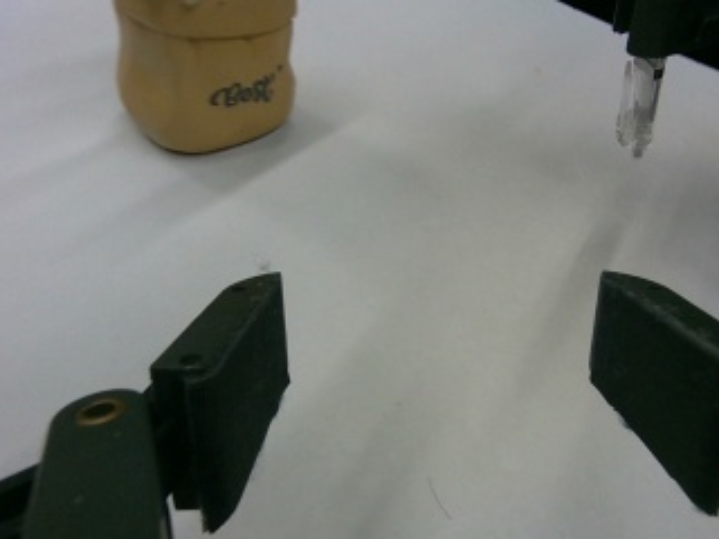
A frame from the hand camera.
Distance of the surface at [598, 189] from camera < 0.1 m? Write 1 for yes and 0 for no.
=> 0
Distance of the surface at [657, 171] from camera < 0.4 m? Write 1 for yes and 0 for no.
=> 1
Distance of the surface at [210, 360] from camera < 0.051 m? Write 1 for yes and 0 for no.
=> 0
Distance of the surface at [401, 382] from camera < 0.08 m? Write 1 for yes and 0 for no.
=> 0
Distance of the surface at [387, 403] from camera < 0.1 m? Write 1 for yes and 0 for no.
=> 0
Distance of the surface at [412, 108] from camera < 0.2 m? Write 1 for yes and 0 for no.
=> 0
